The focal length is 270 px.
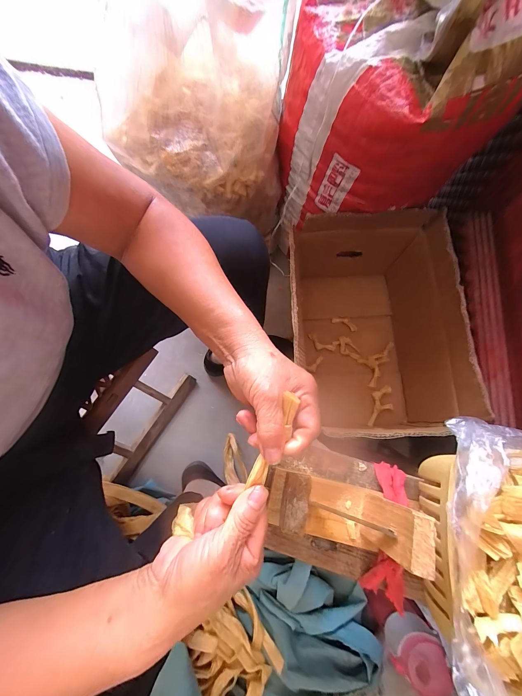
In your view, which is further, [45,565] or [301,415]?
[45,565]

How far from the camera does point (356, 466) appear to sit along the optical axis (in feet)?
1.11

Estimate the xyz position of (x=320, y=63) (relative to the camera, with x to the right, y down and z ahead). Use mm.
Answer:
(82, -392, 371)

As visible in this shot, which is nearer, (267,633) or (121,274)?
(121,274)

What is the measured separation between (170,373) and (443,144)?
0.71 m

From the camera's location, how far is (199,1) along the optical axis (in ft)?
1.37

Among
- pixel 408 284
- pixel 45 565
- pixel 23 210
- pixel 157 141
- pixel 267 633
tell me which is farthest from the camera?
pixel 408 284

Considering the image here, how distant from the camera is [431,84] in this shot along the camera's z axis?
0.34 meters

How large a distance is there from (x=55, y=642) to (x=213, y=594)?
121 mm

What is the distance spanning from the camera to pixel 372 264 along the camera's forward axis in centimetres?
74.4

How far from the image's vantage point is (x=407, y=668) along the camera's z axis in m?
0.39

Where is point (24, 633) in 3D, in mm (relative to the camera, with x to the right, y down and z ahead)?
(-175, 213, 200)

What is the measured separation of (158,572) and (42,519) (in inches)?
6.96

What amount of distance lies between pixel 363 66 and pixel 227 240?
0.946 feet

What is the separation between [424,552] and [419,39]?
0.61 m

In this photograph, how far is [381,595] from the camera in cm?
54.2

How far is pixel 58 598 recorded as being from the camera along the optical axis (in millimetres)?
225

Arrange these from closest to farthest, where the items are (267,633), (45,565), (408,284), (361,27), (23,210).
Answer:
(23,210) → (45,565) → (361,27) → (267,633) → (408,284)

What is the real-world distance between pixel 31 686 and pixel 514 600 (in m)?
0.36

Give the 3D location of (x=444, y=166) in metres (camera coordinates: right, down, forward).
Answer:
(0.279, -0.275, 0.409)

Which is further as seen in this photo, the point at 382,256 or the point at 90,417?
the point at 382,256

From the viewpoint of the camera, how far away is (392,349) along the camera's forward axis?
732 millimetres

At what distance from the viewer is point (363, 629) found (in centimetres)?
51.0
